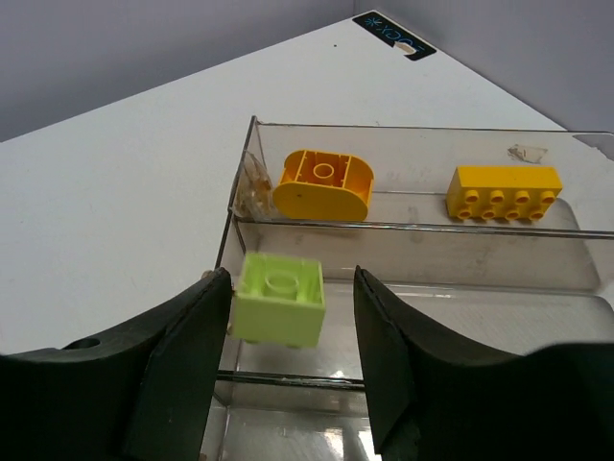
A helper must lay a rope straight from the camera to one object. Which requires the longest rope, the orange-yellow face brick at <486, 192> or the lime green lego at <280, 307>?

the orange-yellow face brick

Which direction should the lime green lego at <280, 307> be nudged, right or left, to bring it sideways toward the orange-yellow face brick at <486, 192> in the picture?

right

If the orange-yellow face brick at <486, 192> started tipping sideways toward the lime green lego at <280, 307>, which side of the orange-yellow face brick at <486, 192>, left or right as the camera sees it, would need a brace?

left

